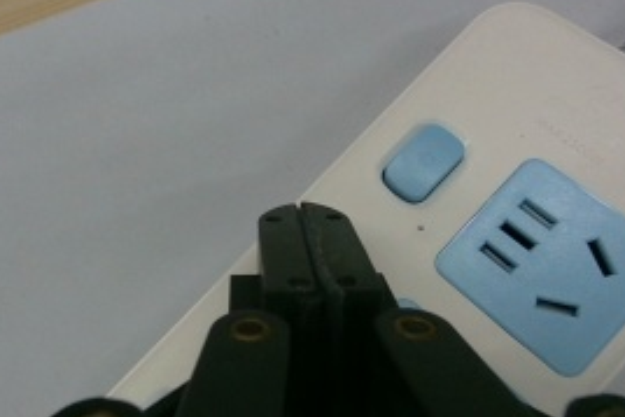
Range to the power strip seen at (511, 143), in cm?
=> Roughly 11.1cm from the viewpoint.
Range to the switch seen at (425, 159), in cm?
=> Roughly 11.2cm from the viewpoint.
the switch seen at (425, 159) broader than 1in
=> Nope
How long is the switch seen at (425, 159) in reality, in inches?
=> I'd put the switch seen at (425, 159) at 0.7in.
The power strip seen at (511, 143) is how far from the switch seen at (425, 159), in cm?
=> Somewhere around 1.9cm.
